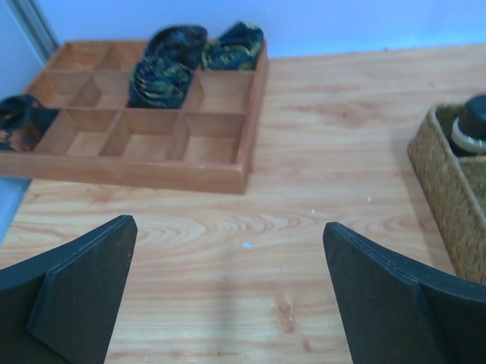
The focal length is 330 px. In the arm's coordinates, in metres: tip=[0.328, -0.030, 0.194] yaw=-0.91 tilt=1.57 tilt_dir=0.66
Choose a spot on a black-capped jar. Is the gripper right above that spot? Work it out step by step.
Black-capped jar: pixel (482, 125)
Where the gripper would land: (252, 339)
Error right in the picture ≈ 0.212 m
Error up in the picture ≈ 0.146 m
Picture right, in the arm's axes = (cos(yaw), sin(yaw)) = (cos(-0.91), sin(-0.91)) = (0.614, -0.790)
Picture up, in the arm's axes = (-sin(yaw), cos(yaw)) = (0.790, 0.614)
Move = error right × picture right + error up × picture up = 0.212 × (0.614, -0.790) + 0.146 × (0.790, 0.614) = (0.246, -0.078) m
Target = tip + move = (0.328, -0.030) + (0.246, -0.078) = (0.574, -0.108) m
Length of the move = √(0.246² + (-0.078)²) = 0.258 m
Lined up (within 0.02 m)? 0.258 ≥ 0.02, so no
